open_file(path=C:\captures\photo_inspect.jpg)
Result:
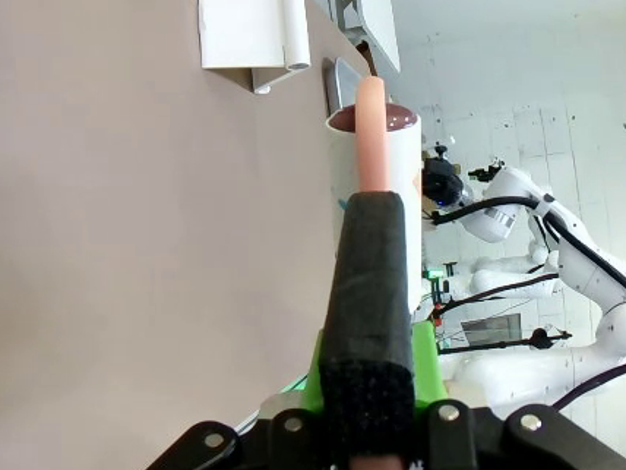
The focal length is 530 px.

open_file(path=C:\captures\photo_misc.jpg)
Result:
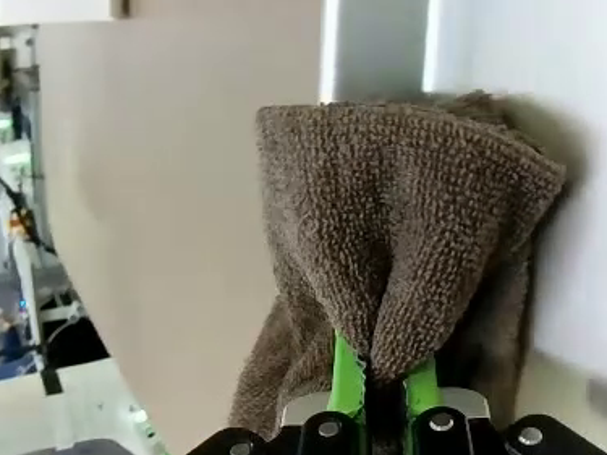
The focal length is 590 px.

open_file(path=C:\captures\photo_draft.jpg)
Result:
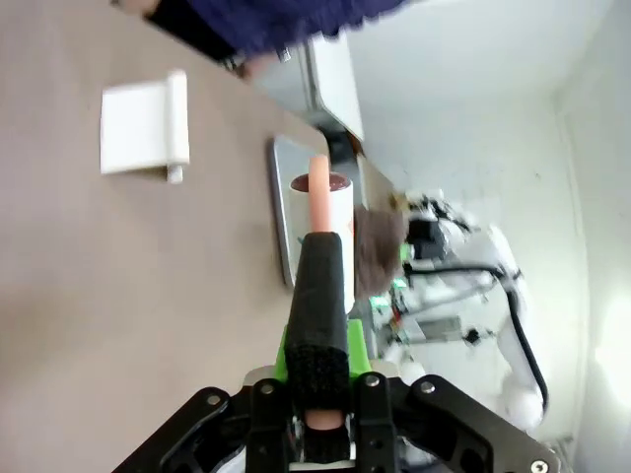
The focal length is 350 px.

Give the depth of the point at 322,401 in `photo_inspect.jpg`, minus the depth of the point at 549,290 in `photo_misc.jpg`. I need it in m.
-0.03 m
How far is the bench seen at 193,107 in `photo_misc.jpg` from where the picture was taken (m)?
0.30 m
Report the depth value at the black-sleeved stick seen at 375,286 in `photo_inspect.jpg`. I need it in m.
0.11 m
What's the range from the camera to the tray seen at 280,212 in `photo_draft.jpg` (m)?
0.78 m
